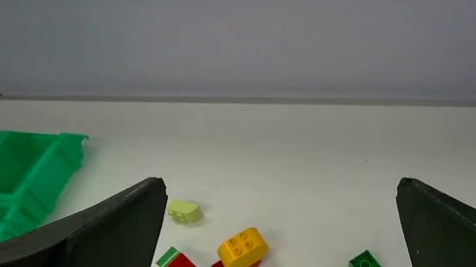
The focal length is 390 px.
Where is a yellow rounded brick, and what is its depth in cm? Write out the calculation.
Pixel: (246, 248)
Edges: (223, 262), (262, 239)
Apparent size = √((262 − 223)² + (262 − 239)²) = 45 px
Real size ≈ 5.9 cm
Depth = focal length × real size ÷ apparent size = 390 × 5.9 ÷ 45 = 51.1 cm
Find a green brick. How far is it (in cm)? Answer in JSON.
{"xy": [364, 266], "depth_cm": 51.7}
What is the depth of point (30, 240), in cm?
8.7
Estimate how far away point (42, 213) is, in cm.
62.4
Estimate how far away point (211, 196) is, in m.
0.633
